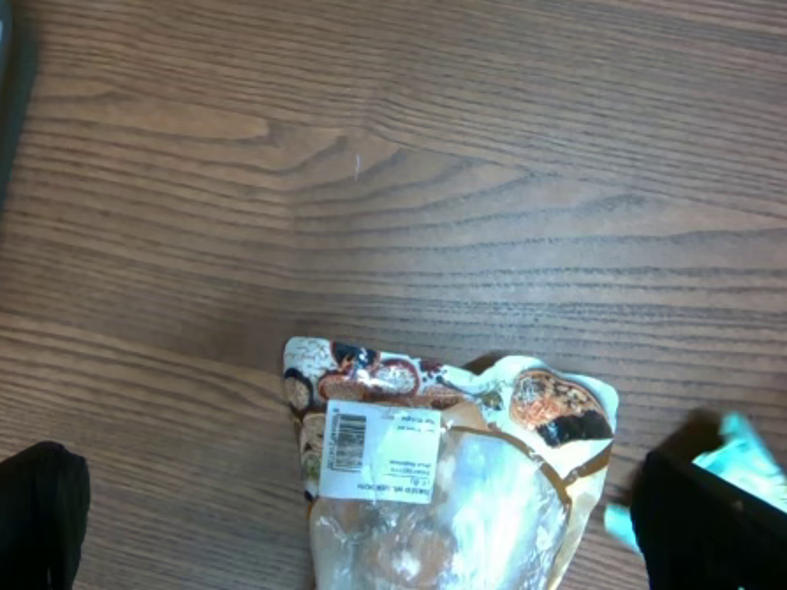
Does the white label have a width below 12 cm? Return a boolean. true
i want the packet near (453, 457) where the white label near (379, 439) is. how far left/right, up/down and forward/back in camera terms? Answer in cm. left by 3.3 cm, up by 1.0 cm, back by 0.9 cm
